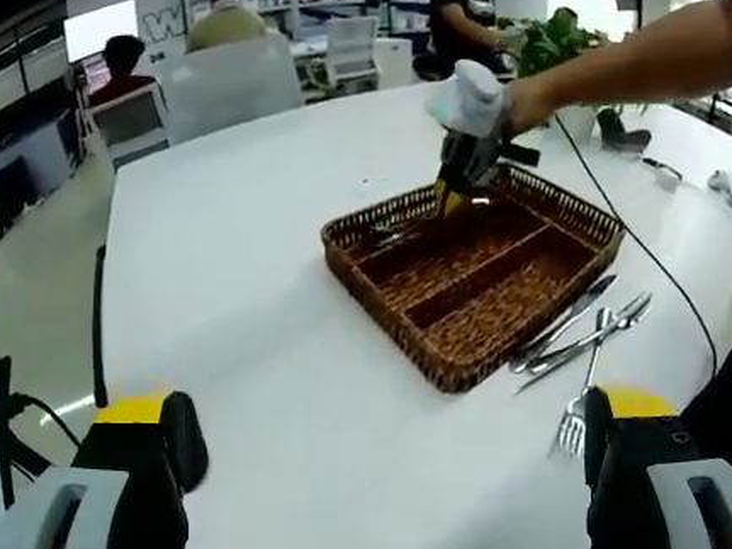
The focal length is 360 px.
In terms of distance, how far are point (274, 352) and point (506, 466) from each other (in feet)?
0.802

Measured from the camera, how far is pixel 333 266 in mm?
424

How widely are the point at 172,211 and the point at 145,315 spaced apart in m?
0.266

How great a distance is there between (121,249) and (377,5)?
3.993 metres

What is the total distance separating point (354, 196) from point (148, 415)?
52.4 centimetres

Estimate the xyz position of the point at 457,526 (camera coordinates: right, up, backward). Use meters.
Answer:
(0.067, -0.191, -0.216)

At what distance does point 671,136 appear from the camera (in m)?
0.859

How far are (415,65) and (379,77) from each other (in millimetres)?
1009

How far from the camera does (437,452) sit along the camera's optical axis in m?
0.266

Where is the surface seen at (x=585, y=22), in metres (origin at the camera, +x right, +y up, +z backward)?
(3.235, 3.601, -3.553)

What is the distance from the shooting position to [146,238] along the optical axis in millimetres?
521

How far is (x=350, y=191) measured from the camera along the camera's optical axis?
591 millimetres

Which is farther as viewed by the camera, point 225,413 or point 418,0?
point 418,0

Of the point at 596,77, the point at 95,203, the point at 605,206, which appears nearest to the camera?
the point at 596,77

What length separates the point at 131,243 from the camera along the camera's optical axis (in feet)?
1.679

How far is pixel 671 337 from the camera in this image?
0.312m

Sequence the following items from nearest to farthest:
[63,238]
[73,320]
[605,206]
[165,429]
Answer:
[165,429]
[605,206]
[73,320]
[63,238]

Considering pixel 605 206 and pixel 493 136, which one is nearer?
pixel 493 136

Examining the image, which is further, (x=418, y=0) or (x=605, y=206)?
(x=418, y=0)

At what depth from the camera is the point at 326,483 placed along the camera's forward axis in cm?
25.1

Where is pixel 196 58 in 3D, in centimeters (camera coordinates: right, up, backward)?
(-53.5, 65.5, -87.5)

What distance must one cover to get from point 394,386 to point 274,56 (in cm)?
110.0

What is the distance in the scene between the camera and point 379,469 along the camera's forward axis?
258 millimetres
